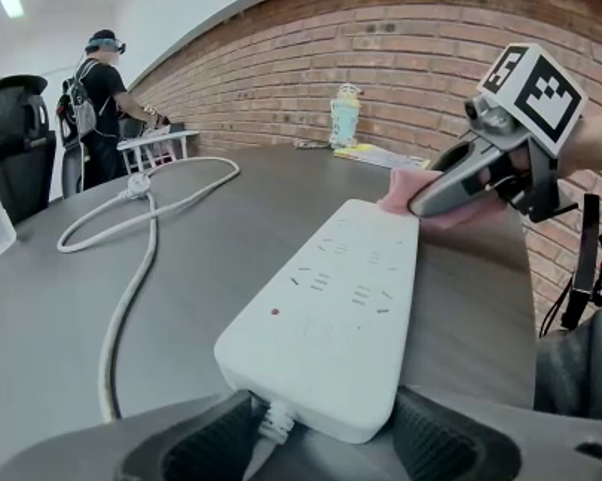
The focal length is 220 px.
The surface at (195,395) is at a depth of 96 mm.
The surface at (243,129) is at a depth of 1339 mm.
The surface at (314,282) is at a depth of 120 mm.
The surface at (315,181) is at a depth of 418 mm.
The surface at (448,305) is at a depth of 153 mm.
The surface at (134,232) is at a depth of 252 mm.
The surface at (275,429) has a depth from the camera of 81 mm.
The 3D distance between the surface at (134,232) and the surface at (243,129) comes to 1283 mm.
